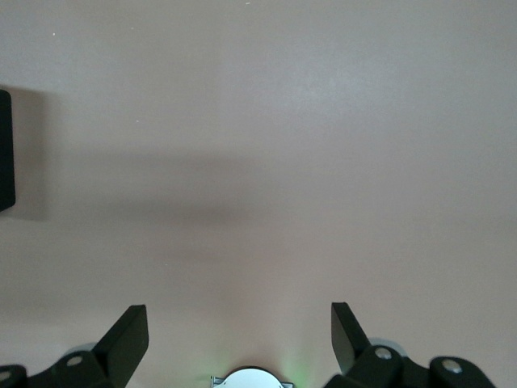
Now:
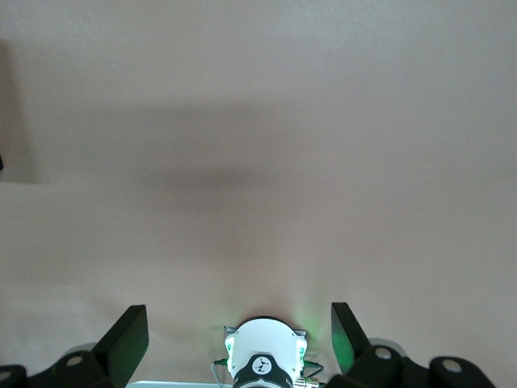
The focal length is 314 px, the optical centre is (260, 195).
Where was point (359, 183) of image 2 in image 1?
[348, 240]
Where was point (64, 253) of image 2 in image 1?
[57, 292]
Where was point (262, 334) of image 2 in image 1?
[249, 385]
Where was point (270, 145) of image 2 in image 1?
[271, 201]
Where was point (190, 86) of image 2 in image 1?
[204, 145]
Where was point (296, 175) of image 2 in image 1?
[293, 228]
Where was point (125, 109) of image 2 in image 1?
[143, 159]
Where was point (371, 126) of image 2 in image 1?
[361, 190]
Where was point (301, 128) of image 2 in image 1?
[300, 187]
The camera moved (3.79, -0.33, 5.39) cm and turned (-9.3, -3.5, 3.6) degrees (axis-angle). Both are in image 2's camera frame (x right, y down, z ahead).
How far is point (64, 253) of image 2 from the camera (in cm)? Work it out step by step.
Match in image 1: (57, 292)
Lens distortion: small
With the camera's turn undone = (57, 292) rotated by (9.3, 3.5, -3.6) degrees = (95, 247)
Shift in x = 95 - 64 = 31 px
Pixels from centre = 95 - 260 = -165 px
Depth = (focal length × move right - pixels from centre × move ahead) / shift = (314 × 3.79 - (-165) × 5.39) / 31 = (1190.06 - (-889.35)) / 31 = 2079.41 / 31 = 67.1 cm
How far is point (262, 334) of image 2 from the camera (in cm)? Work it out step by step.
Match in image 1: (249, 385)
Lens distortion: small
With the camera's turn undone = (249, 385) rotated by (9.3, 3.5, -3.6) degrees = (278, 321)
Shift in x = 278 - 262 = 16 px
Pixels from centre = 278 - 260 = 18 px
Depth = (focal length × move right - pixels from centre × move ahead) / shift = (314 × 3.79 - 18 × 5.39) / 16 = (1190.06 - 97.02) / 16 = 1093.04 / 16 = 68.3 cm
